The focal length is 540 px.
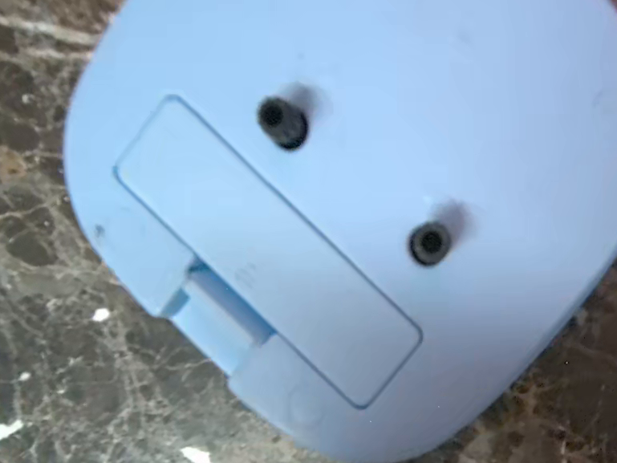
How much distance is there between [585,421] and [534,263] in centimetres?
5.4

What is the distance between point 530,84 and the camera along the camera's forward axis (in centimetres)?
8.6

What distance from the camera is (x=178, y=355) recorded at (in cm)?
14.6

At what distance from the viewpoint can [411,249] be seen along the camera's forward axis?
87 mm

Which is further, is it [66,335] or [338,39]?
[66,335]

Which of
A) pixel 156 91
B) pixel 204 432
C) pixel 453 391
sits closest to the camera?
pixel 453 391

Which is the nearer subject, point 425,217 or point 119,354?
point 425,217

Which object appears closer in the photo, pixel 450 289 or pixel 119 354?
pixel 450 289

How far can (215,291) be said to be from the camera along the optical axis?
0.334 feet

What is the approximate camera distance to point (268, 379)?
0.313 feet

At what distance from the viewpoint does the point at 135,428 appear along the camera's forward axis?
14.8 cm

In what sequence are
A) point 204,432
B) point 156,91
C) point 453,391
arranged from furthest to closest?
point 204,432
point 156,91
point 453,391

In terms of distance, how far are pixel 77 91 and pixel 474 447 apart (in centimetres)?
10.2

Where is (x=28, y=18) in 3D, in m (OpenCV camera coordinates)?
(-0.063, -0.045, 0.164)

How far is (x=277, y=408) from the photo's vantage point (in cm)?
9.5

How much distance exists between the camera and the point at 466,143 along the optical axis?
8.8 centimetres

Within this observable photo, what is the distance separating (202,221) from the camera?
0.10 metres

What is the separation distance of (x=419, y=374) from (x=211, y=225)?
0.04 m

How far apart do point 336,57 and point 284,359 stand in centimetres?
4.7

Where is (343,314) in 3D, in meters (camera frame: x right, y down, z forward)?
(0.006, 0.013, 0.092)

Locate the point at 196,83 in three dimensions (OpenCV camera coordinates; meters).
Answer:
(-0.017, -0.022, 0.104)

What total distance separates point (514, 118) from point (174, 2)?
0.195 feet
